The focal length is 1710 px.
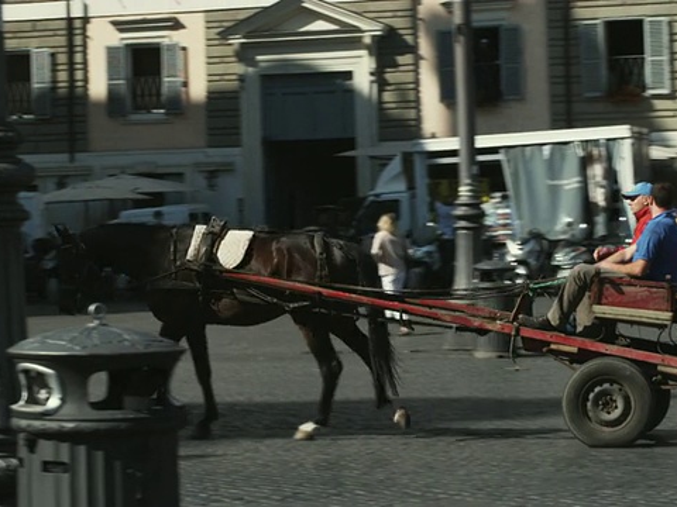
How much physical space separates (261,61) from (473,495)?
29797mm

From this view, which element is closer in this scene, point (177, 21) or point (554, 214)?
point (554, 214)

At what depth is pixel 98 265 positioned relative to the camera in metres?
13.4

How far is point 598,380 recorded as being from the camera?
37.3ft

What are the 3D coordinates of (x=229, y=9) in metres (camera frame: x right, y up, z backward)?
(-2.48, 5.55, -38.71)

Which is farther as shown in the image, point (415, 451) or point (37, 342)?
point (415, 451)

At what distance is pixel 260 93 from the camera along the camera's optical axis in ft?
127

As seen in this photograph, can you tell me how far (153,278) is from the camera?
1296 centimetres

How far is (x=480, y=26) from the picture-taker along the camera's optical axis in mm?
37504

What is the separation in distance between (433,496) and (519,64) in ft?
93.1

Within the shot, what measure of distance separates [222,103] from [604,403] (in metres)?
28.3

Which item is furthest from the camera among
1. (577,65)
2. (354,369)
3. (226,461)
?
(577,65)

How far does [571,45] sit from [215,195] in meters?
8.70

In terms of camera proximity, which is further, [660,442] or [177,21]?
[177,21]

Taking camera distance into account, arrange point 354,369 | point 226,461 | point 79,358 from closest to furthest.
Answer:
point 79,358 < point 226,461 < point 354,369

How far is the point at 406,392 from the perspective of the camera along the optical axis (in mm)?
15190

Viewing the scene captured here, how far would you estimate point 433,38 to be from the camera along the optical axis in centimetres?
3764

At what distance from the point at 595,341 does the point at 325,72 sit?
90.9ft

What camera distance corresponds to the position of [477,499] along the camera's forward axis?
31.0 feet

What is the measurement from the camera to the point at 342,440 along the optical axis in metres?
12.1

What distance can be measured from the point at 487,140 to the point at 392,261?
9.35 metres

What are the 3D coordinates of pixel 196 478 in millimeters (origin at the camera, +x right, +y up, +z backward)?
(-865, -1372, -10415)

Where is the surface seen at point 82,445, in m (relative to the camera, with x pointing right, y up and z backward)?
(-0.80, -0.60, -5.37)
